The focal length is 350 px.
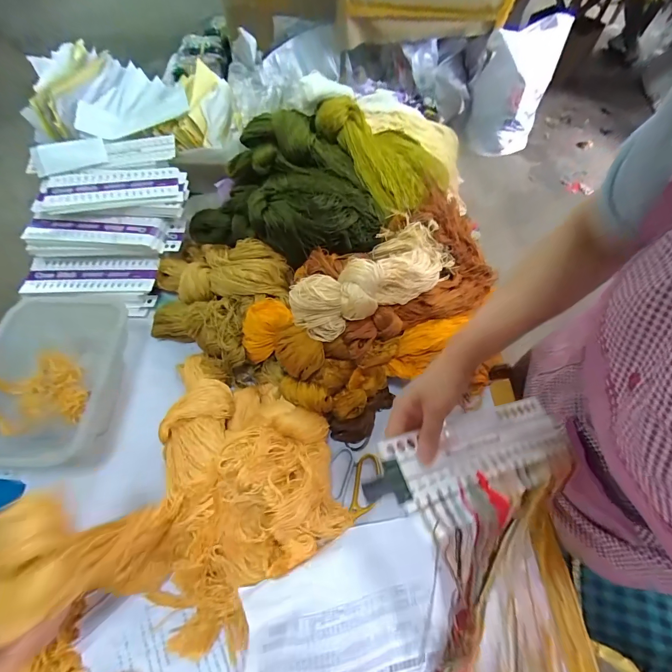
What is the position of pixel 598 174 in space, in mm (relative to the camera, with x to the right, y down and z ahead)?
(1699, -1047, 2237)

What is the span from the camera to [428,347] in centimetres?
57.8

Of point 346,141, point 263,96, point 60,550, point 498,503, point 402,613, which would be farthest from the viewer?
point 263,96

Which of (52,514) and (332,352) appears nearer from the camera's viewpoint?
(52,514)

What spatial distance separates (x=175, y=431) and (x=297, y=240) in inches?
15.55

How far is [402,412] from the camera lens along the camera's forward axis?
398mm

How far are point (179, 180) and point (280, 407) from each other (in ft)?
1.75

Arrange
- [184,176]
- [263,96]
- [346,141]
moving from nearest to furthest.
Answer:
[346,141]
[184,176]
[263,96]

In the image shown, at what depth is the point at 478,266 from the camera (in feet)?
2.19

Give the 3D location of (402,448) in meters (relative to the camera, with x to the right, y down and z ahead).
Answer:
(0.074, 0.126, 0.390)

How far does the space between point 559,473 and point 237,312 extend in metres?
0.55

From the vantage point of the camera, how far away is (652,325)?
0.737 feet

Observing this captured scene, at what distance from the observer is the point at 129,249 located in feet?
2.30

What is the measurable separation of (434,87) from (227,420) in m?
2.72

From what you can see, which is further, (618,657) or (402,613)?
(618,657)

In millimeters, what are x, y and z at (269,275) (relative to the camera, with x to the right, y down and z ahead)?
(-125, -114, 650)

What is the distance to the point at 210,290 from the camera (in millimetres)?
671

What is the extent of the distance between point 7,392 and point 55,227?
335mm

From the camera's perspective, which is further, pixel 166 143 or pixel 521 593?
pixel 166 143

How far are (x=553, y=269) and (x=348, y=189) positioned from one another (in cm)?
40.6

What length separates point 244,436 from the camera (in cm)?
53.2

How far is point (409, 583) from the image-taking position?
0.51 meters

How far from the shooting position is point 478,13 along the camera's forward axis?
1985 mm
